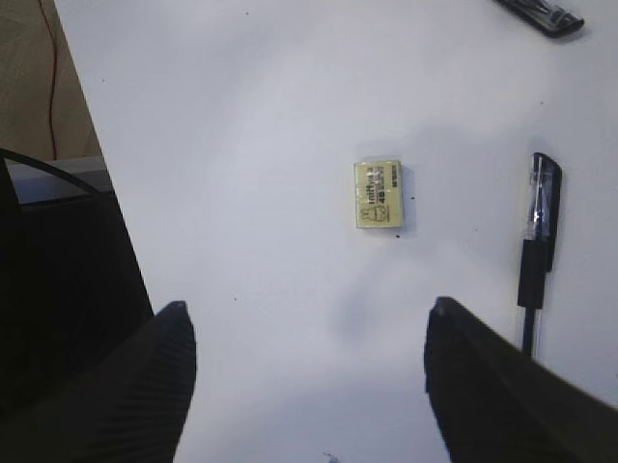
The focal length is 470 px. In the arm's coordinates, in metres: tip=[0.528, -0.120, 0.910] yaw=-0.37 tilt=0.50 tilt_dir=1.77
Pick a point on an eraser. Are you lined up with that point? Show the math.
Eraser: pixel (379, 195)
Going straight down, the gripper lands at: (370, 261)
Offset right in the image ~ 0.006 m
Offset up in the image ~ 0.032 m
Image right, in the arm's axes = (cos(yaw), sin(yaw)) = (cos(-0.37), sin(-0.37)) = (0.932, -0.362)
Image up, in the arm's axes = (-sin(yaw), cos(yaw)) = (0.362, 0.932)
Move = offset right * image right + offset up * image up = 0.006 * (0.932, -0.362) + 0.032 * (0.362, 0.932) = (0.017, 0.028) m
Goal = tip + move = (0.528, -0.120) + (0.017, 0.028) = (0.545, -0.092) m
Length of the move = sqrt(0.017**2 + 0.028**2) = 0.033 m
Lined up (within 0.02 m)? 0.033 >= 0.02, so no
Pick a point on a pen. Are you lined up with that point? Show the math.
Pen: pixel (537, 231)
Going straight down, the gripper lands at: (370, 261)
Offset right in the image ~ 0.075 m
Offset up in the image ~ 0.015 m
Image right, in the arm's axes = (cos(yaw), sin(yaw)) = (cos(-0.37), sin(-0.37)) = (0.932, -0.362)
Image up, in the arm's axes = (-sin(yaw), cos(yaw)) = (0.362, 0.932)
Move = offset right * image right + offset up * image up = 0.075 * (0.932, -0.362) + 0.015 * (0.362, 0.932) = (0.075, -0.013) m
Goal = tip + move = (0.528, -0.120) + (0.075, -0.013) = (0.603, -0.133) m
Length of the move = sqrt(0.075**2 + (-0.013)**2) = 0.076 m
Lined up (within 0.02 m)? 0.076 >= 0.02, so no
